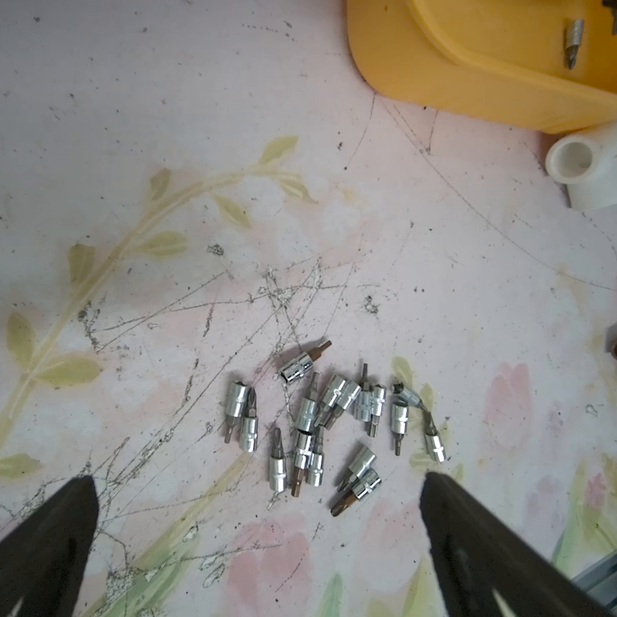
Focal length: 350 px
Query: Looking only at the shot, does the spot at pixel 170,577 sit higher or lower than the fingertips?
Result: Lower.
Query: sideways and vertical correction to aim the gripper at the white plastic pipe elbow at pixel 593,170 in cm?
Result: Right by 24.4 cm and up by 5.3 cm.
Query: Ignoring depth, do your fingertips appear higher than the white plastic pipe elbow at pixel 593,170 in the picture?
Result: No.
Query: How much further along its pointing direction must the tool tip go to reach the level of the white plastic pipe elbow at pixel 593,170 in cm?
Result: 20.3 cm.
